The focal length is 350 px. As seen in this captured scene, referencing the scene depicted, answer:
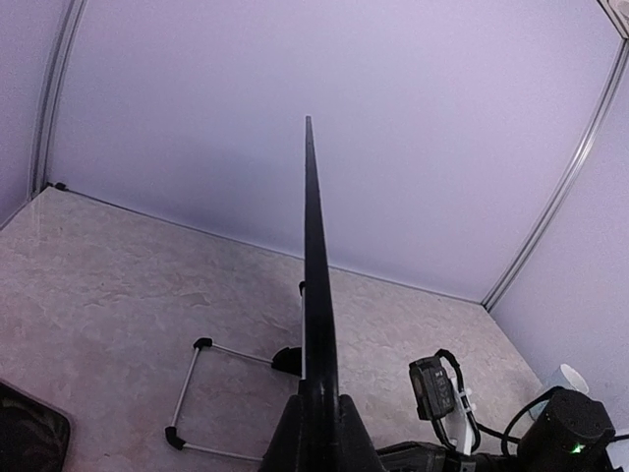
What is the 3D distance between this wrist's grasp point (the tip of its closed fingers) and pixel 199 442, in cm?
27.3

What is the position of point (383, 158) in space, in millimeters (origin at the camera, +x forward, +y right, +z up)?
(676, 136, 156)

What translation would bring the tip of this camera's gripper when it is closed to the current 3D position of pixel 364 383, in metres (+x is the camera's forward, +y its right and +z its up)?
(0.371, 0.068, -0.160)

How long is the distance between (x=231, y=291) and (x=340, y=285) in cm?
23.8

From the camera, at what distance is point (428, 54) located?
58.6 cm

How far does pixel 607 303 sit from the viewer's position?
619 millimetres

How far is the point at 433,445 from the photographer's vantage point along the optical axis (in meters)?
0.230

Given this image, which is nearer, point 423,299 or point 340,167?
point 340,167

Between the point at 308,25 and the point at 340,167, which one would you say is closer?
the point at 308,25

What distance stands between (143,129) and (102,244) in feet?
0.717

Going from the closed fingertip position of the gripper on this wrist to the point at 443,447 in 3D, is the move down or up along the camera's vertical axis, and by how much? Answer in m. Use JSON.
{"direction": "down", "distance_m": 0.114}

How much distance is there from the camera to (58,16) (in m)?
0.373

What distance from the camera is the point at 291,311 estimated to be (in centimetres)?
54.8

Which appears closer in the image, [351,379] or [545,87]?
[351,379]

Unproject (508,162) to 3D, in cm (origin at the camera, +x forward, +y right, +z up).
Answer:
(74.3, 46.9, 18.0)

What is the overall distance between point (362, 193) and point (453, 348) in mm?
373

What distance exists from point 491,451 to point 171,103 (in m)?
0.779

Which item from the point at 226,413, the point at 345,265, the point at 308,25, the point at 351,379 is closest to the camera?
the point at 226,413

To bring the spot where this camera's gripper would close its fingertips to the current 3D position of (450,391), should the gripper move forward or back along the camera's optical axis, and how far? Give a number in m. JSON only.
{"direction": "forward", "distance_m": 0.160}

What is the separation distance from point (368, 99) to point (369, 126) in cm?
5.2

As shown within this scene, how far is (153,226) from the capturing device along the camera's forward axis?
22.80 inches

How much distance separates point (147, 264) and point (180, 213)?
0.581 ft

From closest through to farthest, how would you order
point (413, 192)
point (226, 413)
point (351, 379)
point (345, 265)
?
1. point (226, 413)
2. point (351, 379)
3. point (413, 192)
4. point (345, 265)

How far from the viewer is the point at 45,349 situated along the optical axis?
280mm

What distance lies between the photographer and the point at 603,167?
0.699 m

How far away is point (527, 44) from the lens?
1.972 ft

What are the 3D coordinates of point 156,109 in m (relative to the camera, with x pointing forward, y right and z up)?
(0.538, -0.278, 0.223)
